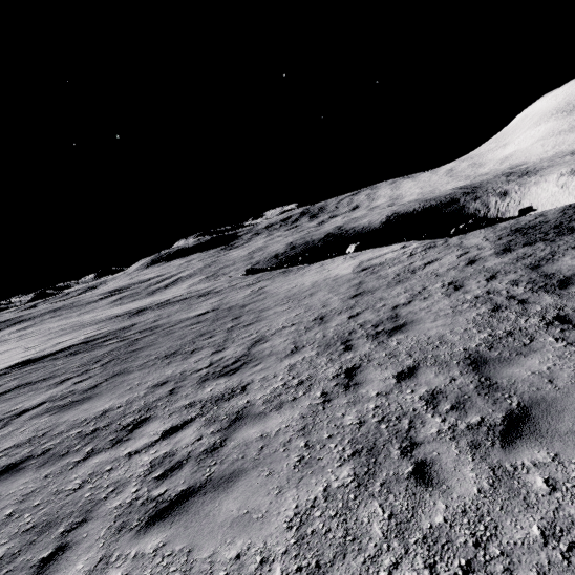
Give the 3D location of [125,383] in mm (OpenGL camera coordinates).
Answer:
(-4249, -2536, -8846)

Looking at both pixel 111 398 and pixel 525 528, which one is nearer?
pixel 525 528

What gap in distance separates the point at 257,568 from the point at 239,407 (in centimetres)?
318

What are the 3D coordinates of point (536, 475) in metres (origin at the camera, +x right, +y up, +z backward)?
(2.41, -1.83, -3.20)

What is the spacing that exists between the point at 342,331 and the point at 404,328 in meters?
1.62

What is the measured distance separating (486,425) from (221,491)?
3312 mm

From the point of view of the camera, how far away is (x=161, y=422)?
20.6 feet

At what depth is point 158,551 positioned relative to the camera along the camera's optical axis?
3388mm

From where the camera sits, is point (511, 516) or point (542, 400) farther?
point (542, 400)

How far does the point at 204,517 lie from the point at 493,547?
2801mm

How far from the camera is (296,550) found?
303 centimetres

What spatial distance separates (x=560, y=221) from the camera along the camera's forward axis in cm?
1389

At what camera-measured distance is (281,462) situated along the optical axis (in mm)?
4306

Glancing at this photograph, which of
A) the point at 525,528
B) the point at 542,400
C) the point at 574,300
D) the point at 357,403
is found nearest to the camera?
the point at 525,528

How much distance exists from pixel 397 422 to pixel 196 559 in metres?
2.82

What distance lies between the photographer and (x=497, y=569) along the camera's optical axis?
8.15 ft

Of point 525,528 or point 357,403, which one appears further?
point 357,403

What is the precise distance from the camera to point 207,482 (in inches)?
168

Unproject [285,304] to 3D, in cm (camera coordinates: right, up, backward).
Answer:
(-6, -74, -1379)

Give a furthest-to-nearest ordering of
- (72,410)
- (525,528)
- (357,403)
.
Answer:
(72,410), (357,403), (525,528)

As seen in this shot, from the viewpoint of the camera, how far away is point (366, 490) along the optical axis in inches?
139

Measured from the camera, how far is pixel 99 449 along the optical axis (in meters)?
5.79

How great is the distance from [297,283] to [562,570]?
615 inches
